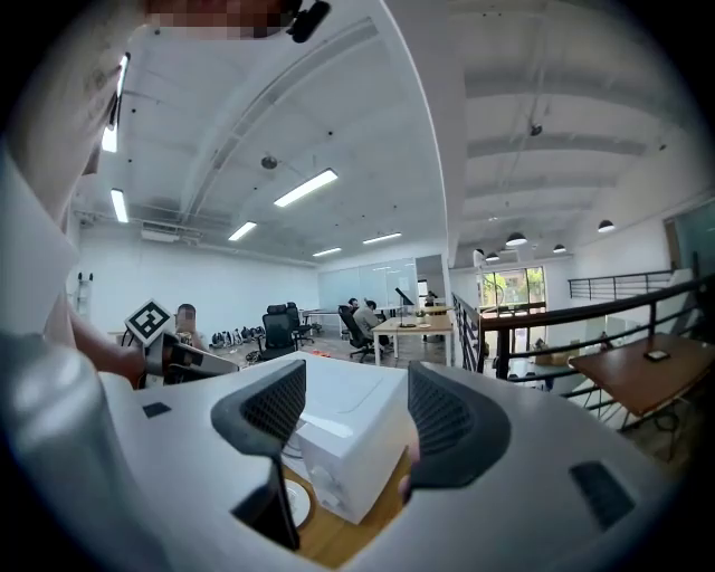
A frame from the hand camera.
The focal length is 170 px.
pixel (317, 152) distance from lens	239 cm.
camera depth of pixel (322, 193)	358 cm.
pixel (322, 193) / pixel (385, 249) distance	282 cm.
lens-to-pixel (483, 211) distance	402 cm.
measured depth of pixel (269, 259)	525 cm.
